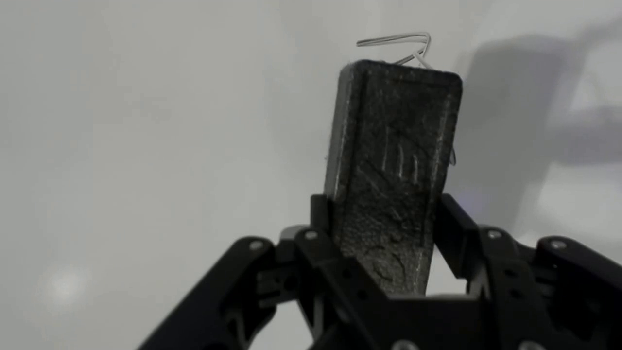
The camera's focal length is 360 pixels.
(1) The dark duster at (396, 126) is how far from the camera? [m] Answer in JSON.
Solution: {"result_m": 0.149}
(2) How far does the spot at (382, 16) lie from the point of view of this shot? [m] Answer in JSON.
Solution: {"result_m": 0.263}
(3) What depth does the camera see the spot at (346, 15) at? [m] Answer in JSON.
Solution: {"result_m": 0.267}
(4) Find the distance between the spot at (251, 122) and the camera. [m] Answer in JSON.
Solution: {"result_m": 0.297}
